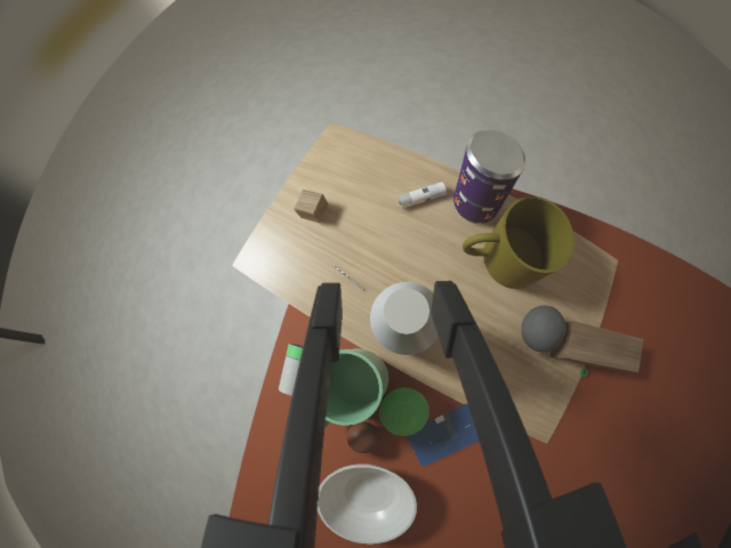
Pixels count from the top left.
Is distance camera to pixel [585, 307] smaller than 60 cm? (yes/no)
yes
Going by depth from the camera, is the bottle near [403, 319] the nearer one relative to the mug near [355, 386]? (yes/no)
yes
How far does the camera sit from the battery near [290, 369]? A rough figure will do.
roughly 34 cm
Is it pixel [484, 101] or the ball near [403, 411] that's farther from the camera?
pixel [484, 101]
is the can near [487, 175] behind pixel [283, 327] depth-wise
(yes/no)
no
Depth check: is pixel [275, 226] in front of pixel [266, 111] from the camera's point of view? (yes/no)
yes
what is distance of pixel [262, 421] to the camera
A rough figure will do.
roughly 36 cm
